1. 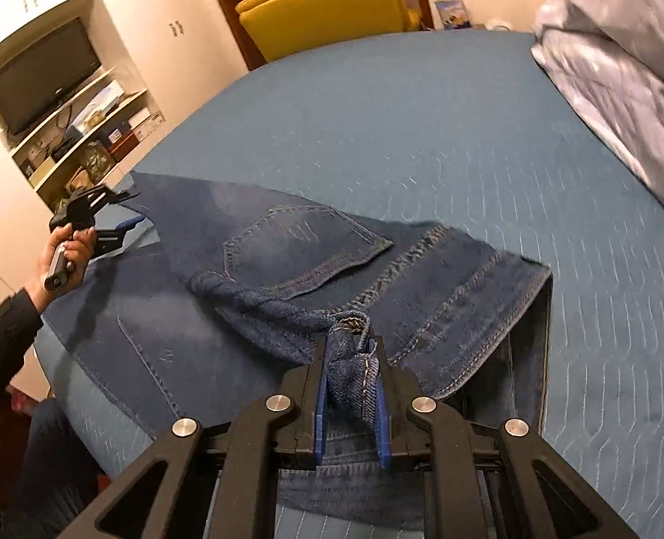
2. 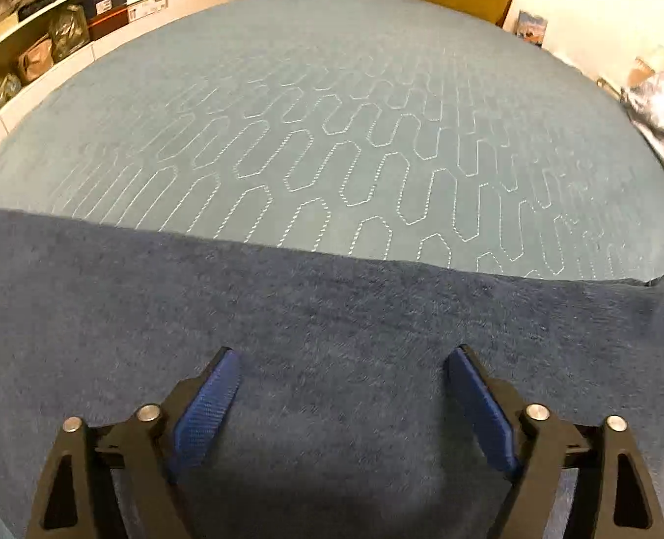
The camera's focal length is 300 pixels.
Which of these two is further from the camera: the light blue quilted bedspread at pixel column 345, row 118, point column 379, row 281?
the light blue quilted bedspread at pixel column 345, row 118
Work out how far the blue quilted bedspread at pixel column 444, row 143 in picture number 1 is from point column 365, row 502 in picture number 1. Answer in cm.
43.8 cm
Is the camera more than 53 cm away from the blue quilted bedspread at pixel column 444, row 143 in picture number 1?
nope
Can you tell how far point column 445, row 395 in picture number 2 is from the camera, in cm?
10.7 cm
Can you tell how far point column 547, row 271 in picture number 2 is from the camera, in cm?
15.9 cm
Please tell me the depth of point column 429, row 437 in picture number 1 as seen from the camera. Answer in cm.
6.6 cm
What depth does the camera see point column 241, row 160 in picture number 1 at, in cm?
56.5 cm
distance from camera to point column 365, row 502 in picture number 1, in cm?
15.5 cm
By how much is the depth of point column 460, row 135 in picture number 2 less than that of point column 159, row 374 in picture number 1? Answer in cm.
5.2 cm
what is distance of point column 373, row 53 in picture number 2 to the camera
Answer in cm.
31.7 cm
